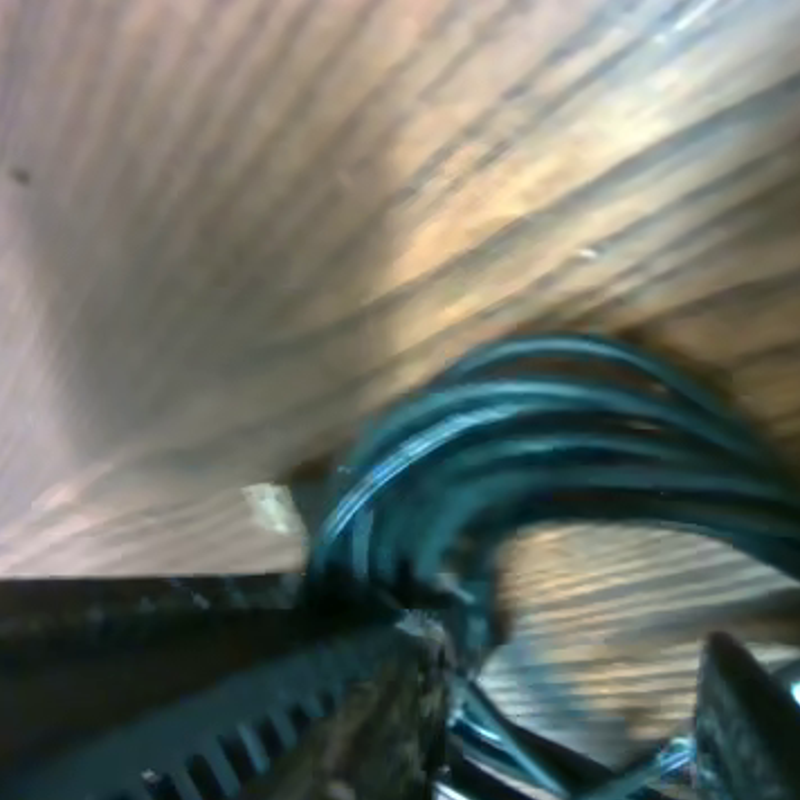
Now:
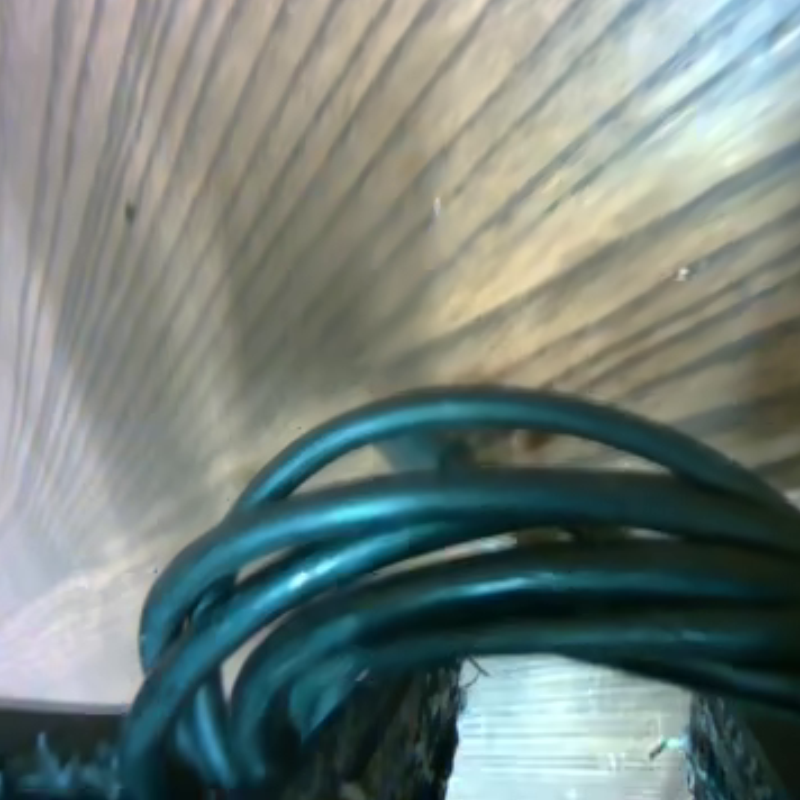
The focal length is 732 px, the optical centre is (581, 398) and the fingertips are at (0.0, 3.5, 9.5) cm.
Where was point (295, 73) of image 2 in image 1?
[196, 33]
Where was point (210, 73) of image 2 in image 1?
[106, 26]
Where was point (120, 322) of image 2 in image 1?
[8, 292]
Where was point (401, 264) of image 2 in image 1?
[306, 238]
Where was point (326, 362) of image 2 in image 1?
[232, 340]
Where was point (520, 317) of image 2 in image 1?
[426, 297]
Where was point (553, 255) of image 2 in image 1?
[459, 232]
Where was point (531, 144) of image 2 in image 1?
[437, 117]
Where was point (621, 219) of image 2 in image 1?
[527, 195]
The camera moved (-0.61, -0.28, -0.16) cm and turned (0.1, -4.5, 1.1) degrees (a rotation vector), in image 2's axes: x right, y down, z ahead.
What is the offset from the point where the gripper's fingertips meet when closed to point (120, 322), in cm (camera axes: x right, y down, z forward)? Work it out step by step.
Same point in image 1: (8, 292)
Lens distortion: small, but there's too little parallax to triangulate reliably
Depth ≈ 20.2 cm
Right of the camera ≈ -12.9 cm
Down from the camera ≈ -2.1 cm
From the fingertips = (right, down, depth) - fingertips = (-12.9, -2.1, 20.2) - (0.0, 3.5, 9.5) = (-12.9, -5.6, 10.7) cm
If I closed now, would that point be between the fingertips? no
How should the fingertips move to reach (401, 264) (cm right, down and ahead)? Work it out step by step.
Same point in image 1: (306, 238)
Lens distortion: small
Without the rotation = (306, 238) rotated by (-0.1, 4.5, -1.1) degrees = (367, 248)
Disparity in x = 367 - 401 = -34 px
Pixels from centre = 367 - 581 = -214 px
Depth = (focal length * move right - pixels from centre * move ahead) / disparity = (732 * (-0.61) - (-214) * (-0.16)) / (-34) = (-446.52 - 34.24) / (-34) = -480.76 / (-34) = 14.1 cm
Right of the camera = (x - centre x) * depth / focal length = (401 - 581) * 14.1 / 732 = -3.5 cm
Down from the camera = (y - centre y) * depth / focal length = (264 - 398) * 14.1 / 732 = -2.6 cm
From the fingertips = (right, down, depth) - fingertips = (-3.5, -2.6, 14.1) - (0.0, 3.5, 9.5) = (-3.5, -6.1, 4.6) cm
If I closed now, would that point be between the fingertips? no
